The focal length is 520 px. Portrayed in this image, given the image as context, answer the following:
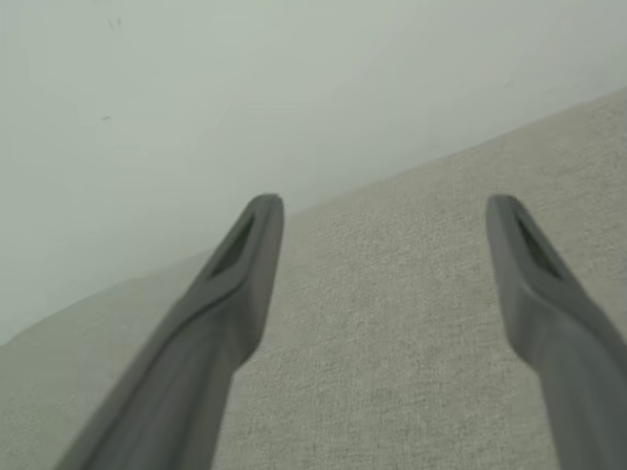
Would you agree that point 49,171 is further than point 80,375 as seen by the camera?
Yes

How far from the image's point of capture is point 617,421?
61mm

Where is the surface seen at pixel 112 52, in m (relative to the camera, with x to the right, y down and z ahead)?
(-0.247, -0.227, 0.648)

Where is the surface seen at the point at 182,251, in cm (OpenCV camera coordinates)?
(-19.8, 2.2, 82.8)

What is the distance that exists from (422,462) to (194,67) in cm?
54.0

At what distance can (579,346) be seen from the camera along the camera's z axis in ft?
0.227

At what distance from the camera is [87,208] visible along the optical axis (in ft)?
2.691

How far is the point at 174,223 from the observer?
800mm

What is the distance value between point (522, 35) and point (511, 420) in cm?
44.6

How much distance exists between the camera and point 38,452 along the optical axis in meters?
0.429

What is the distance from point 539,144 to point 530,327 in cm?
34.6

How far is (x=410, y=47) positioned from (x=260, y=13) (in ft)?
0.574

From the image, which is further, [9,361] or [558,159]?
[9,361]

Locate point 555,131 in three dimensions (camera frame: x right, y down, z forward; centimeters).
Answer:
(19.4, -8.3, 38.6)

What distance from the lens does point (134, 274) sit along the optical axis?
88.6cm

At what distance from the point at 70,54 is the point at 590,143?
2.026ft

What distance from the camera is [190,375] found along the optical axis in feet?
0.252

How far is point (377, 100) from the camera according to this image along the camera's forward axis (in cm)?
60.7

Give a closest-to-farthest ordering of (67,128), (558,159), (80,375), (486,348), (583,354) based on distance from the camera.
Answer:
(583,354)
(486,348)
(558,159)
(80,375)
(67,128)

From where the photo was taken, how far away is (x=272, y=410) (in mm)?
317

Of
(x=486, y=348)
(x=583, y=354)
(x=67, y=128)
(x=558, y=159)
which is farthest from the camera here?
(x=67, y=128)

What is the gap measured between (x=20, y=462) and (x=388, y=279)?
0.320m

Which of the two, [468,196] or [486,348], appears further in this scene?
[468,196]
